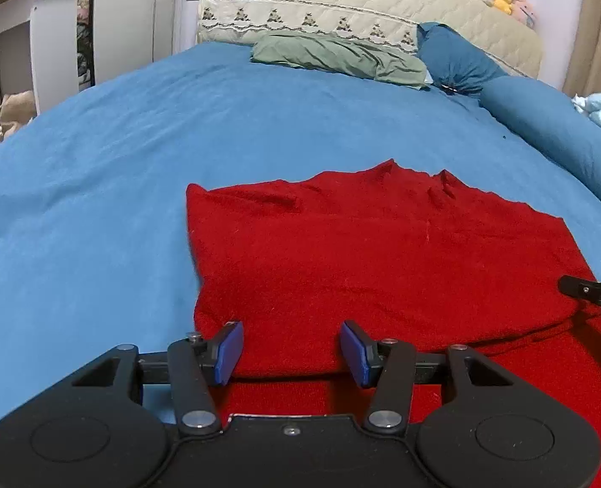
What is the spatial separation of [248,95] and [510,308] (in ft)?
1.692

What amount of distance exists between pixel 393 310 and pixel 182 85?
563 millimetres

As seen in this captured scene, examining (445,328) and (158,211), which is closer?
(445,328)

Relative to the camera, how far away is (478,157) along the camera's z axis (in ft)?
1.571

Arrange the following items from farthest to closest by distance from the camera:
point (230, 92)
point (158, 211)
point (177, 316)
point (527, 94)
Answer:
1. point (527, 94)
2. point (230, 92)
3. point (158, 211)
4. point (177, 316)

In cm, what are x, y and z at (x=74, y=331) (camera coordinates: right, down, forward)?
(-12.3, 4.6, 13.2)

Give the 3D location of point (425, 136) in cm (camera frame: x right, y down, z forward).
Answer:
(22.3, -19.3, 50.3)

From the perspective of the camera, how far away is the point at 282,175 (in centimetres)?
29.3

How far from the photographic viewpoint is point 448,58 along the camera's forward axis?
1053 millimetres

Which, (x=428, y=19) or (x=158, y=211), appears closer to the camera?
(x=158, y=211)

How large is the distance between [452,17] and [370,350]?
161.6 centimetres

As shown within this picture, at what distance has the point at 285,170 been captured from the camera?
302 millimetres

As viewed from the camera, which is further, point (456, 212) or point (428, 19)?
point (428, 19)

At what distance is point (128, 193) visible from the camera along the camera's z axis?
0.233 m

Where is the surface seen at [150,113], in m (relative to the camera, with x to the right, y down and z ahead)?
(-0.212, -0.188, 0.383)

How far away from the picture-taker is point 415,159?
39.9cm

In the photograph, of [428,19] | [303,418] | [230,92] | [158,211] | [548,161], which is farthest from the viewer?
[428,19]

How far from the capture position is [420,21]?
1078 millimetres

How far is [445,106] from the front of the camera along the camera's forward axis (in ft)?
2.573

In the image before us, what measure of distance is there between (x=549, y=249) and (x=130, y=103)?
59.8 centimetres

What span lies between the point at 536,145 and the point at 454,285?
814 millimetres

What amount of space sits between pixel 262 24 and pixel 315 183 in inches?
48.24

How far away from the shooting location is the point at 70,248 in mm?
175
